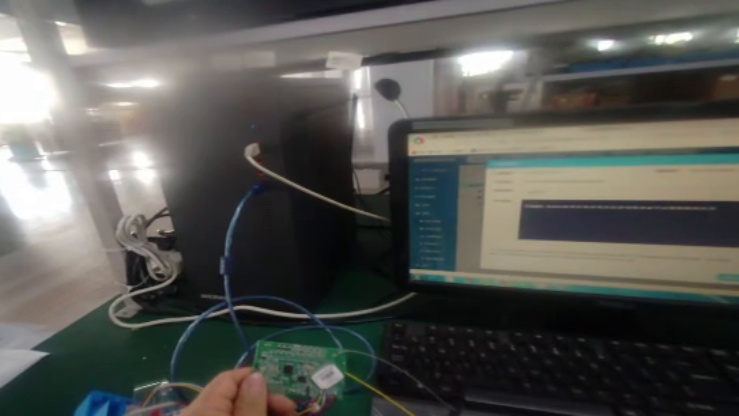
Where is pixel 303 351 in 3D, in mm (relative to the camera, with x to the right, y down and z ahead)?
(-48, 138, 307)

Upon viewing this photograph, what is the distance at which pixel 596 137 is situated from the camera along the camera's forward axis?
1.471 feet

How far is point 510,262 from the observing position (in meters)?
0.51

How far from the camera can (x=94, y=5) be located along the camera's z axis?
0.41 metres

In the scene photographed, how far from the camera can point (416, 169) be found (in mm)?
491

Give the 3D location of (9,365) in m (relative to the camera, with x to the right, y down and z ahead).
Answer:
(-0.453, 0.267, 0.464)

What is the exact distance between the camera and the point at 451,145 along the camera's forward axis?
47.1cm

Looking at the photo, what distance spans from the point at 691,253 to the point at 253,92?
0.48 m

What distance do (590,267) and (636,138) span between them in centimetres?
17.5

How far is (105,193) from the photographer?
1.749 ft

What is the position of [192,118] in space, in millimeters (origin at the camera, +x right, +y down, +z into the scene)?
(-206, -139, 474)

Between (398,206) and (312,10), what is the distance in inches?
10.97

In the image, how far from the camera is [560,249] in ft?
1.63

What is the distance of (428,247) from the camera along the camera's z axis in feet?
1.72

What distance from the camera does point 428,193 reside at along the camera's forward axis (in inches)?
19.63

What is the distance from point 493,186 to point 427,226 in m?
0.09
